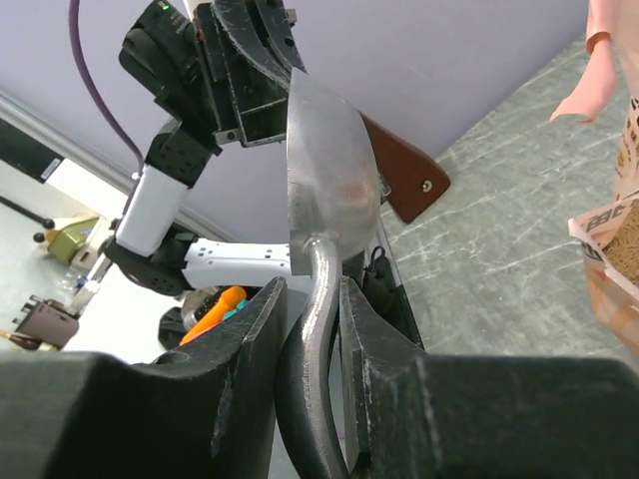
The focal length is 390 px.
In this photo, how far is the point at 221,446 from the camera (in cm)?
6.5

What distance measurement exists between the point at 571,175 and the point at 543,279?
6.06 inches

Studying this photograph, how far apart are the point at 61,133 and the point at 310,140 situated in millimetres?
733

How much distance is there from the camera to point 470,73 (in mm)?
706

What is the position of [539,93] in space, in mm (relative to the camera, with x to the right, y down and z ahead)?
(347, -235, 635)

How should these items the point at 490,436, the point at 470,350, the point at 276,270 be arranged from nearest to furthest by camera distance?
the point at 490,436, the point at 470,350, the point at 276,270

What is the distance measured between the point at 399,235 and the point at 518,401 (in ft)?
2.22

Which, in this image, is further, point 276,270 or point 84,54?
point 84,54

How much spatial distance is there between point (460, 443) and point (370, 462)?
0.05 m

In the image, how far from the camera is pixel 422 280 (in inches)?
23.25

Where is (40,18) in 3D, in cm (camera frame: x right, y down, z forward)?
(-44.5, -34.0, 60.4)

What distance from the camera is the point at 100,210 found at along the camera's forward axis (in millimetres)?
2877

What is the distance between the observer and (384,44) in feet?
2.20

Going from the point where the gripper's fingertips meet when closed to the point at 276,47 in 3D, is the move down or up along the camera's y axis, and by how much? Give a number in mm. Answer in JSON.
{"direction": "up", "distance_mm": 146}

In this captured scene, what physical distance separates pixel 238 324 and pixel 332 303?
0.05 metres

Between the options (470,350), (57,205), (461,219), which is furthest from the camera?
(57,205)

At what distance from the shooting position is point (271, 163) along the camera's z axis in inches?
30.39

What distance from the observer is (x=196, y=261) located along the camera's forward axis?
569 mm

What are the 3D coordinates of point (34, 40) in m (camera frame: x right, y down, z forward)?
(-0.466, -0.314, 0.620)

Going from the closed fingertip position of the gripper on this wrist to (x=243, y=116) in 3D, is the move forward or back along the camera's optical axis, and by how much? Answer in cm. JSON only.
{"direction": "forward", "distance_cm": 13.0}

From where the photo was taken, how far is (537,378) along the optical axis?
3.2 centimetres

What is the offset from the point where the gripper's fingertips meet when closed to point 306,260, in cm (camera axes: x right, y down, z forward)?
(-0.3, -0.9, 0.9)

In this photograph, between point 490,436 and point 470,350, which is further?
point 470,350

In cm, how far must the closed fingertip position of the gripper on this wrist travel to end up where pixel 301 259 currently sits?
1.4

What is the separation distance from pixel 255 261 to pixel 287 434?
45.7cm

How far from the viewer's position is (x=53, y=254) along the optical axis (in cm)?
272.3

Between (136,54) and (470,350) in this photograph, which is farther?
(470,350)
